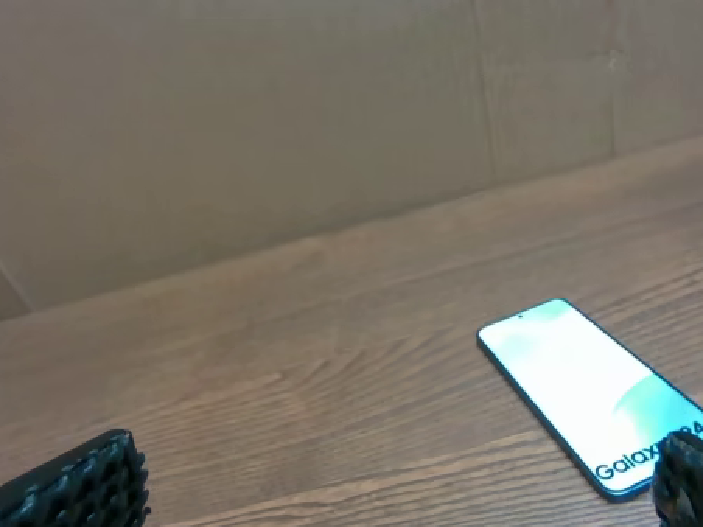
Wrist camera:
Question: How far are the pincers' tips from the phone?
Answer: 23.7 cm

